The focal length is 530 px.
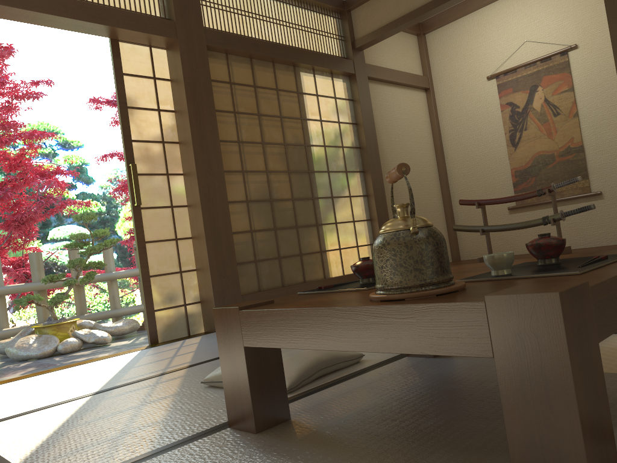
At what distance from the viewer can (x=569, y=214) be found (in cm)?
465

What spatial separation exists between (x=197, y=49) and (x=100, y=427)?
3176mm

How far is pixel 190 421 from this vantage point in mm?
1675

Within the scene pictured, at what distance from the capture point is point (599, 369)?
916 millimetres

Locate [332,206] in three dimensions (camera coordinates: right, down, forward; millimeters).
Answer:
(227, -239, 5106)

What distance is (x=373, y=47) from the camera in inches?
230

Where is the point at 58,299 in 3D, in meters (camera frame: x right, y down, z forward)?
(-2.37, 0.65, 5.08)

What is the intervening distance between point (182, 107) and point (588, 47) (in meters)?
3.93

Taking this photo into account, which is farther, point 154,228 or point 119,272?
point 119,272

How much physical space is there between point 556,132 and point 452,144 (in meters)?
1.20

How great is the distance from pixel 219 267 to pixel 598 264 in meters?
3.13

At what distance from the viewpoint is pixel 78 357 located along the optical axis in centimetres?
444

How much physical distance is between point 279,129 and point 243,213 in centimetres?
90

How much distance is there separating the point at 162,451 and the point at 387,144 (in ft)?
15.7

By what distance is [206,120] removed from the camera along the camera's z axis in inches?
163

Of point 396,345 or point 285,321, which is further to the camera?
point 285,321

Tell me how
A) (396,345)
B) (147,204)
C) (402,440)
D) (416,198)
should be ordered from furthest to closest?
(416,198) → (147,204) → (402,440) → (396,345)

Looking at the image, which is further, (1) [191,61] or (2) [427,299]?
(1) [191,61]

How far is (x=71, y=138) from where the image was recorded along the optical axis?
381 inches

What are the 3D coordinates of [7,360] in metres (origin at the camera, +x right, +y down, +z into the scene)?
(-2.79, 1.20, 4.95)

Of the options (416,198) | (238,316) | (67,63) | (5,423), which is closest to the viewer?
(238,316)

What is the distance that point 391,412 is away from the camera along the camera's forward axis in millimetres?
1483

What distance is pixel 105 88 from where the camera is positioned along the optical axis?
33.1ft
